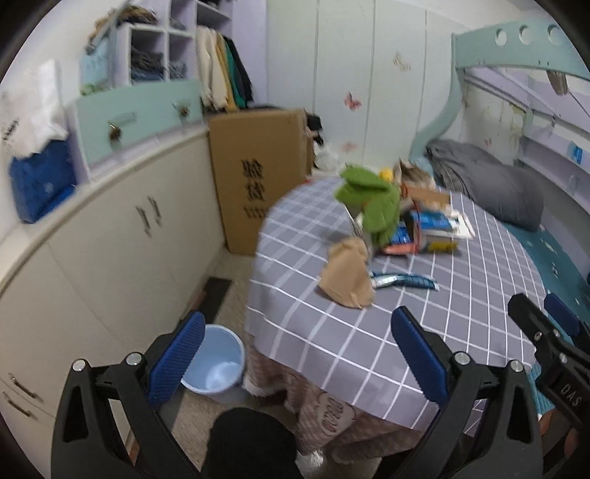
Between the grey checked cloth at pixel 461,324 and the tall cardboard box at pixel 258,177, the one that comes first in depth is the grey checked cloth.
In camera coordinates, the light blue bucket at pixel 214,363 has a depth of 79.1 cm.
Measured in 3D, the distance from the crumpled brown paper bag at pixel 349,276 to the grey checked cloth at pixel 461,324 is 15.5 cm.
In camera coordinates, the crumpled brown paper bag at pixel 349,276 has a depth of 23.4 cm.
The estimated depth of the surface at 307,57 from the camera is 118.2 cm.
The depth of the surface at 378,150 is 155.4 cm.
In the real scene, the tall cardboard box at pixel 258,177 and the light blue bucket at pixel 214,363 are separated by 87.6 cm, point to point.
